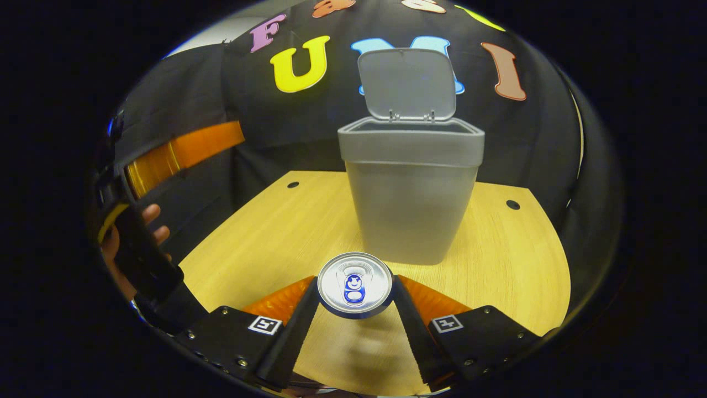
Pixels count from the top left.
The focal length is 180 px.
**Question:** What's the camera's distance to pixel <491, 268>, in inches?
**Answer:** That's 10.7 in.

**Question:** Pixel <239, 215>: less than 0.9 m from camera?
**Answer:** Yep

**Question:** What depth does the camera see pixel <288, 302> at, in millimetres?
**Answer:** The depth is 98 mm.

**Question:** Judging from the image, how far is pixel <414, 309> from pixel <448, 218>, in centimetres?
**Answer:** The distance is about 18.7 cm.

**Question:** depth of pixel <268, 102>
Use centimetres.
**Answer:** Roughly 61.3 cm from the viewpoint.

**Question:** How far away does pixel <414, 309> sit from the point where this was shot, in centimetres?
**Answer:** Looks like 8.8 cm.

